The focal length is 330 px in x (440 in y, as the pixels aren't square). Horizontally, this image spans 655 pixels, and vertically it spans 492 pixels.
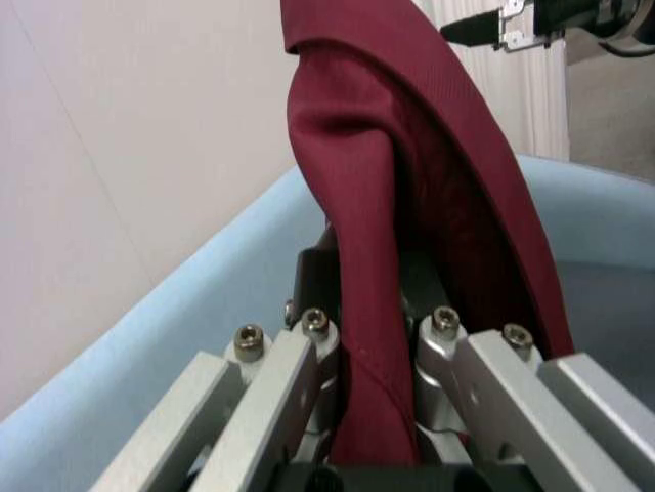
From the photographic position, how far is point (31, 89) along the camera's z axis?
0.544 m

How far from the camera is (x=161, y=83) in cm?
68.6

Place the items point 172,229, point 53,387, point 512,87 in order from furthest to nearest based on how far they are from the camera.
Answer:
1. point 512,87
2. point 172,229
3. point 53,387

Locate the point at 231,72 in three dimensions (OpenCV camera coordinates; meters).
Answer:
(-0.223, -0.316, 0.802)

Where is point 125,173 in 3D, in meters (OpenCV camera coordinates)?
(-0.384, -0.106, 0.640)

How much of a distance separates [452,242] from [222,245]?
57.9 cm

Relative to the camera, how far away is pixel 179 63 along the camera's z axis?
2.339 feet

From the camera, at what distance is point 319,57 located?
125mm

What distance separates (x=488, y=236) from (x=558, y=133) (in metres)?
1.194

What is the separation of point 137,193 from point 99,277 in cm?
13.7

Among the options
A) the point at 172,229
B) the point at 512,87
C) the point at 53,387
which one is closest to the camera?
the point at 53,387

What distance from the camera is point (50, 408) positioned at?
19.21 inches

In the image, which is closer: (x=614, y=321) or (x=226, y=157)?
(x=614, y=321)

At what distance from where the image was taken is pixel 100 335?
23.91 inches

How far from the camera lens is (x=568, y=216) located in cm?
67.7

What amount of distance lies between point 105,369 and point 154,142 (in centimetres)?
34.1

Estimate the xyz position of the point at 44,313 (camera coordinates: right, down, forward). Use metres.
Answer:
(-0.462, 0.082, 0.547)

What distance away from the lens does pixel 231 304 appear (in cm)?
62.1

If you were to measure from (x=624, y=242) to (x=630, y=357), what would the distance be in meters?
0.204

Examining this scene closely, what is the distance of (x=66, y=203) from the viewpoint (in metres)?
0.574

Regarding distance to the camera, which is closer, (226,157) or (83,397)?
(83,397)

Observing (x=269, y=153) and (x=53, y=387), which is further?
(x=269, y=153)

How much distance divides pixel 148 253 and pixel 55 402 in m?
0.245
